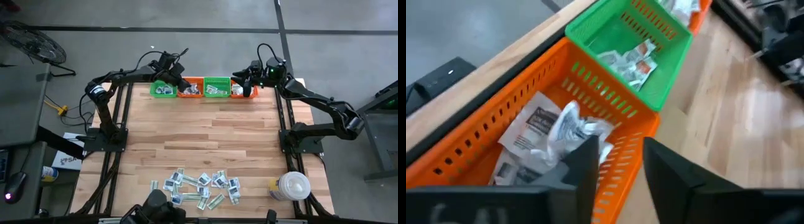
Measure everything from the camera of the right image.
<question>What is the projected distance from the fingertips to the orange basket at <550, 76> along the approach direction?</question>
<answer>0.088 m</answer>
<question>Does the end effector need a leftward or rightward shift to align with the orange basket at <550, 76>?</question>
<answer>Left</answer>
